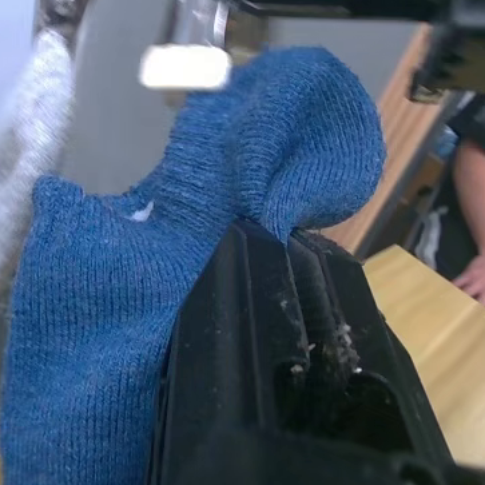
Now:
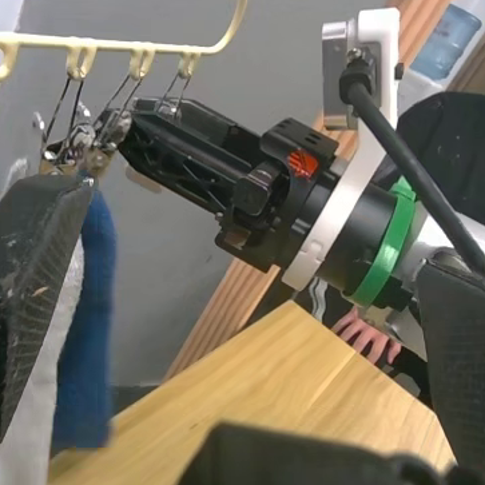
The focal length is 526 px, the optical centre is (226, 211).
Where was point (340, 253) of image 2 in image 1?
moved
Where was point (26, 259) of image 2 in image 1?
on the gripper
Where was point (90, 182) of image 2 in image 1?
moved
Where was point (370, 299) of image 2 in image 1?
moved
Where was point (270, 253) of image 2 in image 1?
moved
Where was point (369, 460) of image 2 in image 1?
on the gripper
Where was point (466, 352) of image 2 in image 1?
on the gripper
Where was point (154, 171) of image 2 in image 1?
moved
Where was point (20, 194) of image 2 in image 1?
on the gripper
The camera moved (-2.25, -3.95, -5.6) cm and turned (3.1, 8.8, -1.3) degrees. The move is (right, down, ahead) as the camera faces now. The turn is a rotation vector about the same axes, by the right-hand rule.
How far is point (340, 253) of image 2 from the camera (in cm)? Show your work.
Same point in image 1: it moved, so can't triangulate
Depth by eye ≈ 20.2 cm
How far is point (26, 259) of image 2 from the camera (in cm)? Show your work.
Same point in image 1: it moves with the camera, so can't triangulate
Depth by eye ≈ 6.6 cm
